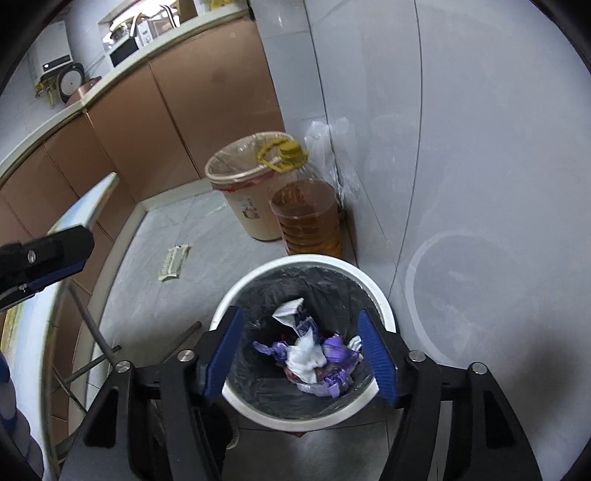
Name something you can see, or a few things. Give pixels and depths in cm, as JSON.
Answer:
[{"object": "paper scrap", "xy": [174, 261], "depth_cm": 77.3}, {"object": "purple wrapper", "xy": [338, 353], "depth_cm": 34.9}, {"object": "crumpled white tissue", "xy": [305, 355], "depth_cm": 35.5}, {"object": "white trash bin", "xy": [307, 261], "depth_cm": 34.1}]

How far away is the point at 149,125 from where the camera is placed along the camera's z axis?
2.353 feet

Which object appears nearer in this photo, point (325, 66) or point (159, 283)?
point (325, 66)

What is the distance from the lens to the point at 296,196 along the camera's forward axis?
508 mm

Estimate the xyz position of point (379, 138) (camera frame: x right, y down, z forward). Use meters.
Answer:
(0.087, -0.125, 0.219)

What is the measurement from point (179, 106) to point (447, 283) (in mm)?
1015

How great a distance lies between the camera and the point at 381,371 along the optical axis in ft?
0.25

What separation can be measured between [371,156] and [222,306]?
0.29m

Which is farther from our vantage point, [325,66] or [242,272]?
[242,272]

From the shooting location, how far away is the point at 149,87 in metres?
0.58

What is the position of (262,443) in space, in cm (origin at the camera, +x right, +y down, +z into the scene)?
(-8.6, 42.8, 37.3)

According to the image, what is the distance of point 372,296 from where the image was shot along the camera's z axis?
28.8 cm

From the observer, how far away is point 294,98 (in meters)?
0.59

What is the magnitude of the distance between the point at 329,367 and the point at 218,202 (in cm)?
85.4

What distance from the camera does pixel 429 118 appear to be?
4.36 inches

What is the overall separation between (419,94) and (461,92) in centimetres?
4.7

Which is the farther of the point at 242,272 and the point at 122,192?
the point at 122,192

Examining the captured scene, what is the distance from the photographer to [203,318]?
0.61 m
